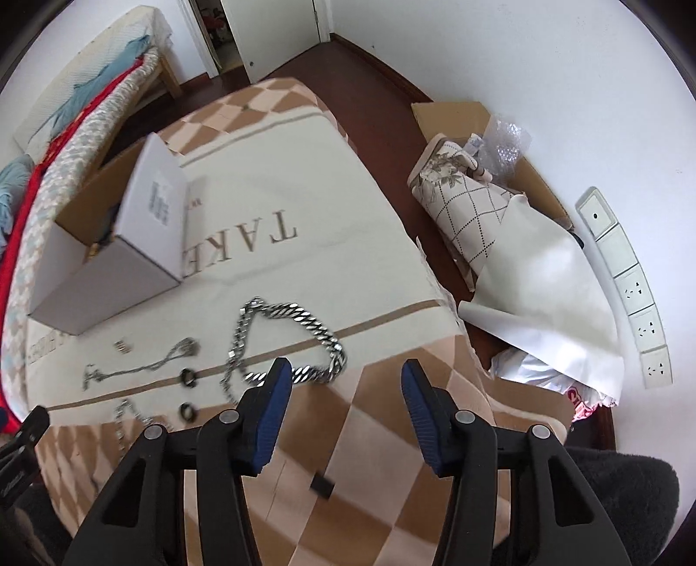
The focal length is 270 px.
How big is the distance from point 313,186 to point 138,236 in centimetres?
13.3

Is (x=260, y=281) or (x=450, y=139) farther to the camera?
(x=450, y=139)

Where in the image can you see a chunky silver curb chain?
[287, 344]

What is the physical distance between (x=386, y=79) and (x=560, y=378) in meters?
1.392

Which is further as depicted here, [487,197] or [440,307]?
[487,197]

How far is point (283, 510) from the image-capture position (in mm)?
120

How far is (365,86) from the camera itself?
98.3cm

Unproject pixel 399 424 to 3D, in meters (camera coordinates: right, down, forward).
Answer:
(0.029, 0.071, 0.134)

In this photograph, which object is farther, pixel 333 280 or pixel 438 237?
pixel 438 237

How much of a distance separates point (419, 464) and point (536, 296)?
414 mm

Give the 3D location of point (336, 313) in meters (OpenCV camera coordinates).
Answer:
(-0.005, 0.010, 0.159)

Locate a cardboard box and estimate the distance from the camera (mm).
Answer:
[500,183], 558 mm

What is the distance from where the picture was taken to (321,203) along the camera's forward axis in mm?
189

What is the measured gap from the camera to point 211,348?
0.519 feet

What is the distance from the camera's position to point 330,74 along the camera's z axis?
1065 mm

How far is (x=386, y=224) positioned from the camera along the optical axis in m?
0.179

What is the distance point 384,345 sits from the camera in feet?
0.492

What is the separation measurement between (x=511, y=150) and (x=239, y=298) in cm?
67.0

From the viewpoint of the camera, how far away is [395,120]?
2.836 ft
